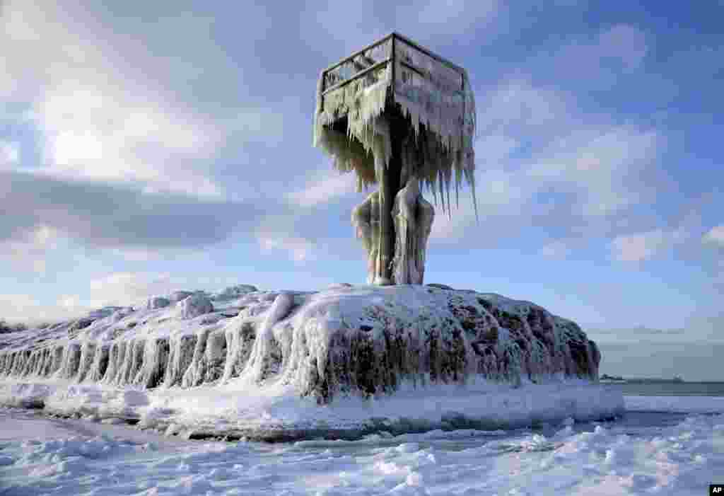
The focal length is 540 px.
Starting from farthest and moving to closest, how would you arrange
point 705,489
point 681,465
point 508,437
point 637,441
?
point 508,437 > point 637,441 > point 681,465 > point 705,489

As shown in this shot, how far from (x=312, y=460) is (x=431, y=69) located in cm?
1270

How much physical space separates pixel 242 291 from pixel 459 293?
10.5 m

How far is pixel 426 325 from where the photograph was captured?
11555 mm

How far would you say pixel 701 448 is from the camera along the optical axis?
698cm

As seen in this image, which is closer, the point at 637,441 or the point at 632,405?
the point at 637,441

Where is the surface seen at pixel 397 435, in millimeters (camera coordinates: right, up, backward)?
(640, -3358, -9750)

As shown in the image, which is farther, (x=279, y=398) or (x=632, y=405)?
(x=632, y=405)

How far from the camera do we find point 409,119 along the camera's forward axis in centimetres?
1638

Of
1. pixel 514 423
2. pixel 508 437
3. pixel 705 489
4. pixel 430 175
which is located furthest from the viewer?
pixel 430 175

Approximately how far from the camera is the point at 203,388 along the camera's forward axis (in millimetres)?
11234

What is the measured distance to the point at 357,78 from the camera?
54.3ft

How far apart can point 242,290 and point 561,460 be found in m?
16.6

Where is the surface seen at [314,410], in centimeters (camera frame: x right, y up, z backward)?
(-82, -283, -945)

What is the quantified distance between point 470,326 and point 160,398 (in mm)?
7023

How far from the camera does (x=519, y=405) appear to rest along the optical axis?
38.4 feet

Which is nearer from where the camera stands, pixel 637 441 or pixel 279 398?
pixel 637 441

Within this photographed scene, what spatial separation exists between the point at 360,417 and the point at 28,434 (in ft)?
19.5

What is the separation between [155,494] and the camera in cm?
494

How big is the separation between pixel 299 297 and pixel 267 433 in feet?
12.1

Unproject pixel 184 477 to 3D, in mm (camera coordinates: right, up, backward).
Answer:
(-1895, -2449, -5797)

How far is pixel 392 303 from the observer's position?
453 inches

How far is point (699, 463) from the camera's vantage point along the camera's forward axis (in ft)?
19.4
